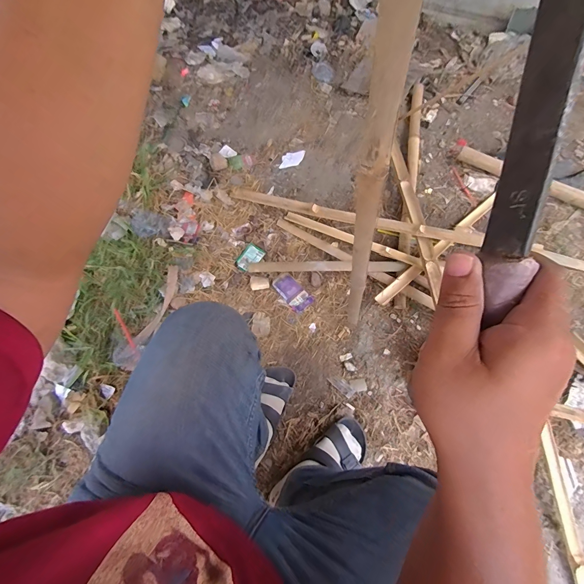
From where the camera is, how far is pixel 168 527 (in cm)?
29.0

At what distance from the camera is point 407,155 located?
3.587 ft

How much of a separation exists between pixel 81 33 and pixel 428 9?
196.1 centimetres

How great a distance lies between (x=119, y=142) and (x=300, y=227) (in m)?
0.865

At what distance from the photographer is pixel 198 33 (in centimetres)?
135.5

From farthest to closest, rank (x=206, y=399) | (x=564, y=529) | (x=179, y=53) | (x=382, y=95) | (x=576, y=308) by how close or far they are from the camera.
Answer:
(x=179, y=53) → (x=576, y=308) → (x=564, y=529) → (x=206, y=399) → (x=382, y=95)

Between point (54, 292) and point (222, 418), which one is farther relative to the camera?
point (222, 418)

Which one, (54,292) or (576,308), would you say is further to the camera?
(576,308)

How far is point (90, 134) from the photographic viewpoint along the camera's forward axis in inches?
6.51

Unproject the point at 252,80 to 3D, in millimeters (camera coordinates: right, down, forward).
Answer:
(-161, -864, 1274)

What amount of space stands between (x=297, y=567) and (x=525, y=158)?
1.478 ft

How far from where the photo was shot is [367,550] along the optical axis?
0.361m

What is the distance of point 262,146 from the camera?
1.147 meters

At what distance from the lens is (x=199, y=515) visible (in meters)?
0.318

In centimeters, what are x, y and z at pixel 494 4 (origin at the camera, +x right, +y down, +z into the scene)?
(90.3, -128.1, 138.8)

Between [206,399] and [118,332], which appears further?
[118,332]

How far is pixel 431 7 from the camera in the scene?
147.3 centimetres

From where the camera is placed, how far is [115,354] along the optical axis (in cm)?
81.8

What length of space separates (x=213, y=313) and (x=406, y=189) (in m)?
0.820

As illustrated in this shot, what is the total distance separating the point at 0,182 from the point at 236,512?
0.412 metres

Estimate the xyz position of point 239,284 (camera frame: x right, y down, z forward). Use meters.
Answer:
(-0.160, -0.022, 0.948)

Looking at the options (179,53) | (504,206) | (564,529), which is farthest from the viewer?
(179,53)

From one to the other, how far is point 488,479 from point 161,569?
26.3 centimetres
